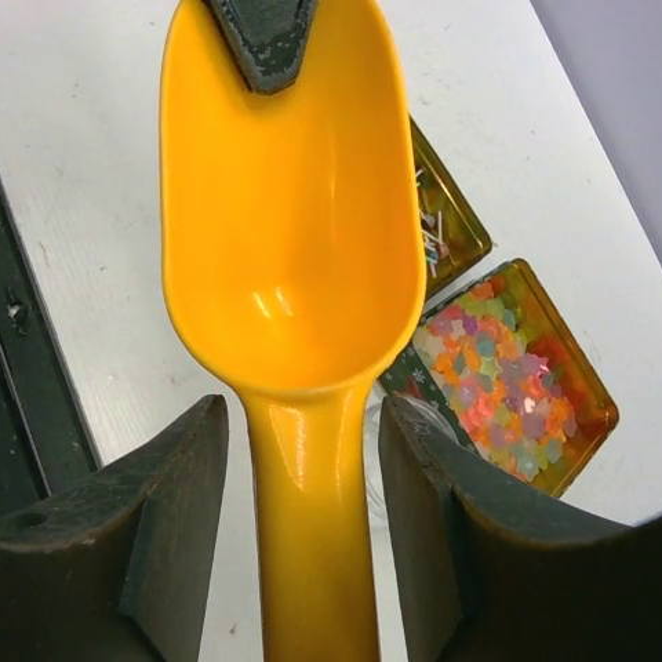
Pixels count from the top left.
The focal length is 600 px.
What distance lies between the scoop at (294, 268) and the tips of the gripper? Report lengths in centimetres.
About 3.4 centimetres.
